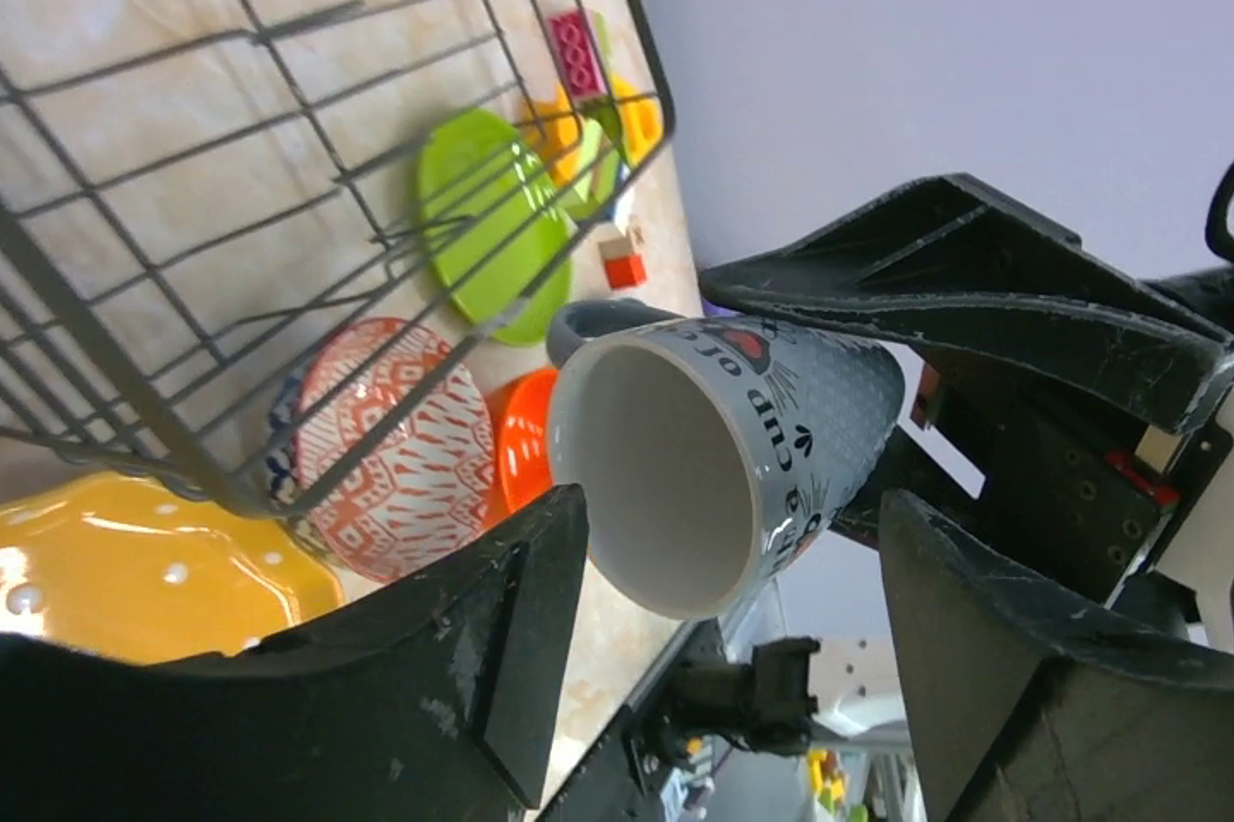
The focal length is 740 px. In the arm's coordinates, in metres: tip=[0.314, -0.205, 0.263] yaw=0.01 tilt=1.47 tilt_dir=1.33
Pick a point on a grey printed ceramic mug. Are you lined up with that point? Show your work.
Grey printed ceramic mug: pixel (712, 492)
Where the gripper would land, going straight down: (40, 591)
Offset right in the image ≈ 0.019 m
Offset up in the image ≈ 0.011 m
Image right, in the arm's axes = (cos(yaw), sin(yaw)) = (cos(0.01), sin(0.01)) = (1.000, 0.010)
Image up, in the arm's axes = (-sin(yaw), cos(yaw)) = (-0.010, 1.000)
Move = offset right × image right + offset up × image up = 0.019 × (1.000, 0.010) + 0.011 × (-0.010, 1.000) = (0.019, 0.011) m
Target = tip + move = (0.314, -0.205) + (0.019, 0.011) = (0.333, -0.194) m
Length of the move = √(0.019² + 0.011²) = 0.022 m
Lined up (within 0.02 m)? 0.022 ≥ 0.02, so no
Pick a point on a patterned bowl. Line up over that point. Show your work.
Patterned bowl: pixel (403, 512)
Where the gripper would land, going straight down: (40, 591)
Offset right in the image ≈ 0.130 m
Offset up in the image ≈ 0.061 m
Image right, in the arm's axes = (cos(yaw), sin(yaw)) = (cos(0.01), sin(0.01)) = (1.000, 0.010)
Image up, in the arm's axes = (-sin(yaw), cos(yaw)) = (-0.010, 1.000)
Move = offset right × image right + offset up × image up = 0.130 × (1.000, 0.010) + 0.061 × (-0.010, 1.000) = (0.129, 0.062) m
Target = tip + move = (0.314, -0.205) + (0.129, 0.062) = (0.443, -0.143) m
Length of the move = √(0.129² + 0.062²) = 0.143 m
Lined up before the move (within 0.02 m)? 0.143 ≥ 0.02, so no
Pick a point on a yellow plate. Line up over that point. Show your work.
Yellow plate: pixel (136, 574)
Where the gripper would land, going straight down: (40, 591)
Offset right in the image ≈ 0.025 m
Offset up in the image ≈ 0.010 m
Image right, in the arm's axes = (cos(yaw), sin(yaw)) = (cos(0.01), sin(0.01)) = (1.000, 0.010)
Image up, in the arm's axes = (-sin(yaw), cos(yaw)) = (-0.010, 1.000)
Move = offset right × image right + offset up × image up = 0.025 × (1.000, 0.010) + 0.010 × (-0.010, 1.000) = (0.025, 0.010) m
Target = tip + move = (0.314, -0.205) + (0.025, 0.010) = (0.339, -0.195) m
Length of the move = √(0.025² + 0.010²) = 0.027 m
Lined up before the move (within 0.02 m)? 0.027 ≥ 0.02, so no
